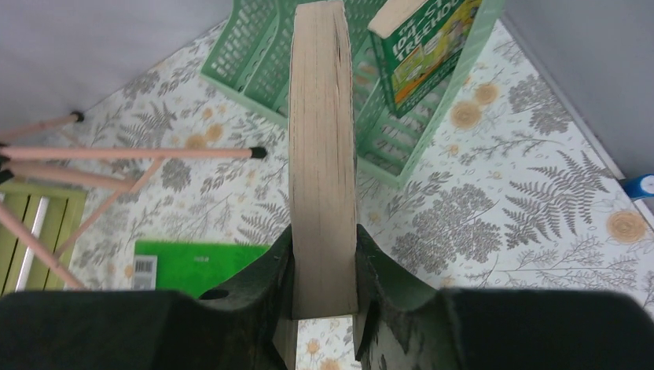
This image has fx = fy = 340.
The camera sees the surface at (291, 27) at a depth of 47.7 cm.
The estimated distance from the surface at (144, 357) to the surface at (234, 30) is 54.2 cm.
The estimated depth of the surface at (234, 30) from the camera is 50.0 cm.
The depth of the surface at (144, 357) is 3.1 cm.
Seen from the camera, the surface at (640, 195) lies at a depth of 40.8 cm.
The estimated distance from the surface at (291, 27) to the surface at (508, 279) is 44.7 cm.
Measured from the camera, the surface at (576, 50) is 42.5 cm away.
